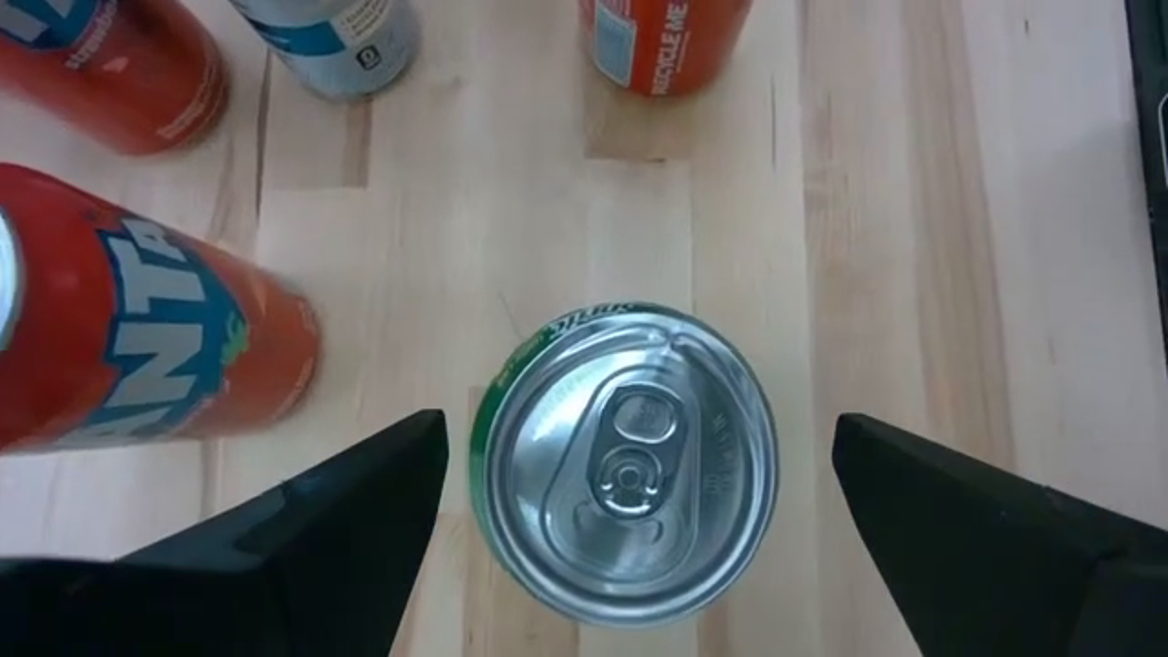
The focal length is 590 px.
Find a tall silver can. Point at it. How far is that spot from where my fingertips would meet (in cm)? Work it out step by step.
Where the fingertips would meet: at (644, 437), depth: about 11.0 cm
Tall silver can: at (626, 444), depth: about 10.3 cm
Forward = object depth - fingertip depth = 10.3 - 11.0 = -0.7 cm
Right of the fingertips: about -0.4 cm
Down from the fingertips: about 0.0 cm
Straight-line distance = sqrt(forward^2 + right^2 + down^2) = sqrt((-0.7)^2 + (-0.4)^2 + 0.0^2) = 0.8 cm
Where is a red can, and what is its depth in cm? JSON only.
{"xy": [159, 344], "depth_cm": 14.0}
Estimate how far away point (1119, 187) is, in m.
0.241
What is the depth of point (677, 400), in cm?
10.3
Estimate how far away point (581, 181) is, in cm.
24.0
